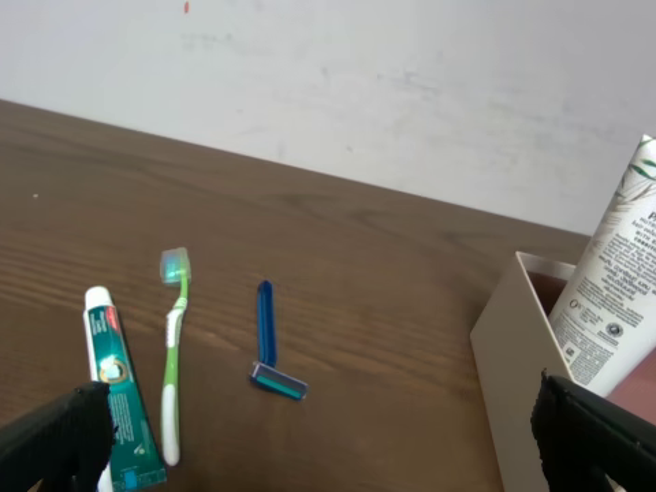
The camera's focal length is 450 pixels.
Compute the norm of the vector from point (78, 440) to point (596, 276). Give it in inches. A rough figure will do. Number only. Answer: 11
Compute the norm of the vector from point (569, 316) to point (569, 101). Give it in inches. A rough figure will do. Number only. Answer: 15
Compute the norm of the vector from point (627, 451) to point (495, 127). Give it in inches. A rough figure will do. Number only. Answer: 22
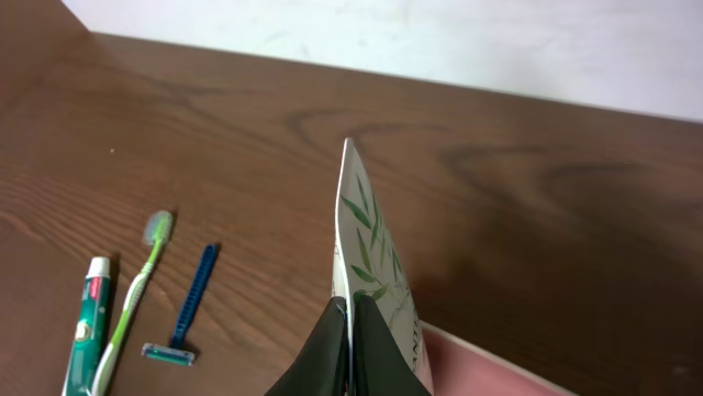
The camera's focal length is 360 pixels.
Compute the norm of the vector from point (337, 18) to point (145, 271). Give it in inches. A rough figure will do. Number only. Answer: 14
Compute the norm of the vector from point (457, 325) to point (104, 312). Give it in inches. A rough figure will do. Number only. Answer: 14
Compute the norm of the vector from point (292, 220) to point (339, 123). Give it in inches. A rough figure will do. Number only. Answer: 5
